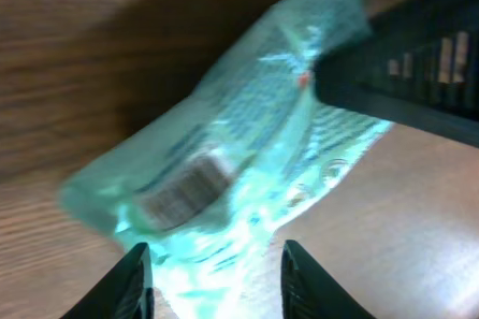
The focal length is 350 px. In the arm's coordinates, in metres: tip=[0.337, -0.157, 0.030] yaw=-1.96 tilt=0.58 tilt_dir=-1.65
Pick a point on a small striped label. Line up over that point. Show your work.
Small striped label: pixel (200, 184)
Spot straight below the gripper: (197, 242)
Offset right in the image ≈ 0.002 m
Offset up in the image ≈ 0.018 m
Image right, in the arm's axes = (cos(yaw), sin(yaw)) = (cos(-1.96), sin(-1.96)) = (-0.379, -0.925)
Image up, in the arm's axes = (-sin(yaw), cos(yaw)) = (0.925, -0.379)
Move = offset right × image right + offset up × image up = 0.002 × (-0.379, -0.925) + 0.018 × (0.925, -0.379) = (0.016, -0.009) m
New position = tip + move = (0.337, -0.157) + (0.016, -0.009) = (0.353, -0.166) m
Distance to move = √(0.016² + (-0.009)²) = 0.018 m
Lined up before moving (within 0.02 m)? 0.018 < 0.02, so yes
